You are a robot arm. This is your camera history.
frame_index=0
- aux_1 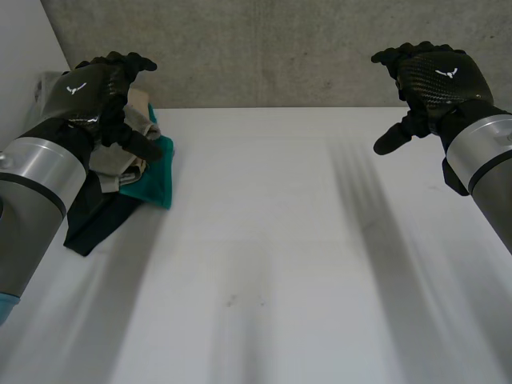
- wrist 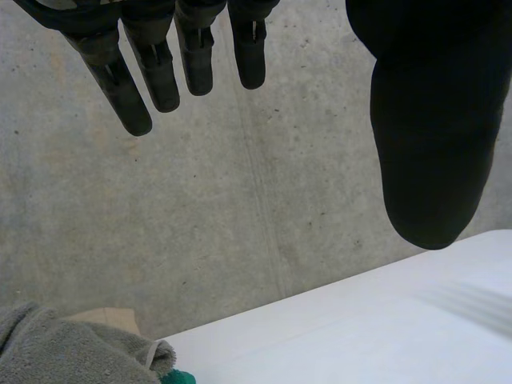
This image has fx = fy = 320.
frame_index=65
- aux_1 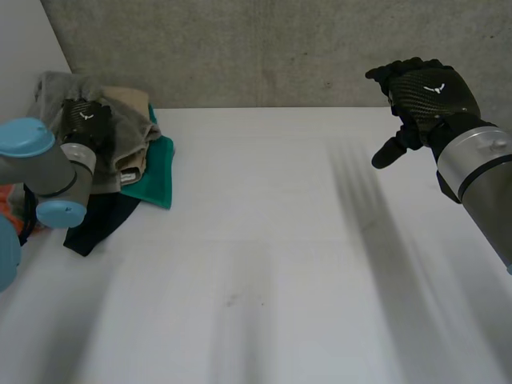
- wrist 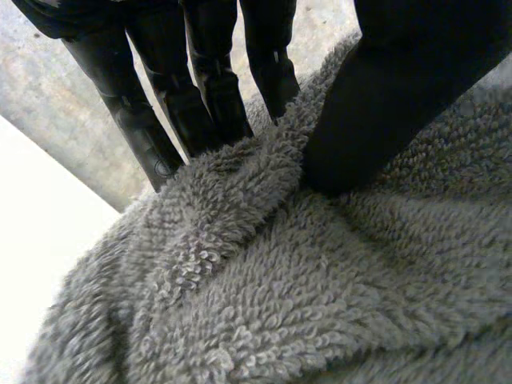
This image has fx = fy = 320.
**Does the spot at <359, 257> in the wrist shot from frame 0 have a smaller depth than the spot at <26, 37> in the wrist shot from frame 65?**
no

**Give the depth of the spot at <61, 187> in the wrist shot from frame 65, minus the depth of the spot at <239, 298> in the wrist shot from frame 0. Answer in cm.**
-26.9 centimeters

